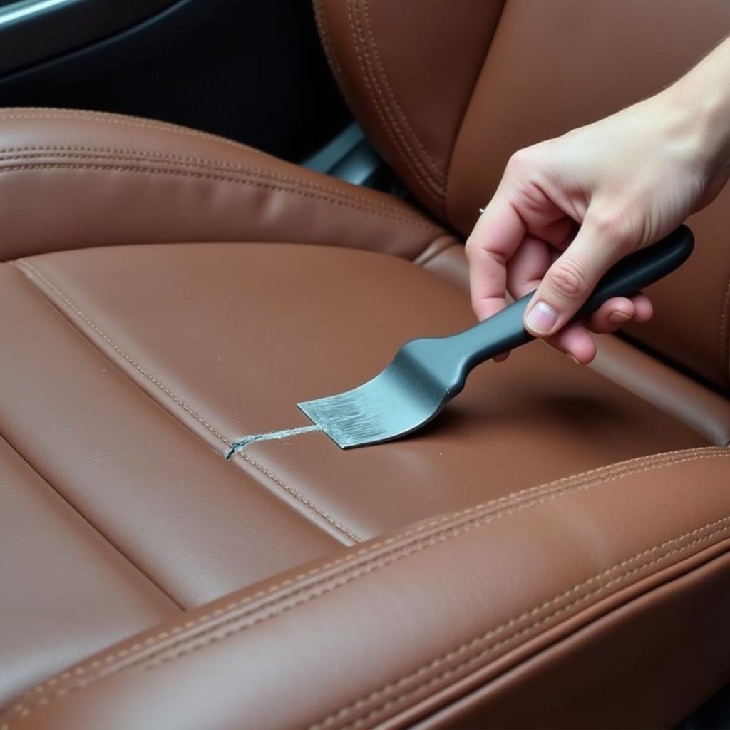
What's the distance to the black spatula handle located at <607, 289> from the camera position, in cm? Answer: About 70 centimetres.
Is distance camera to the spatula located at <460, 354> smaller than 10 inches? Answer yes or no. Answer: No.
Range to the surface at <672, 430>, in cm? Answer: About 76 centimetres.
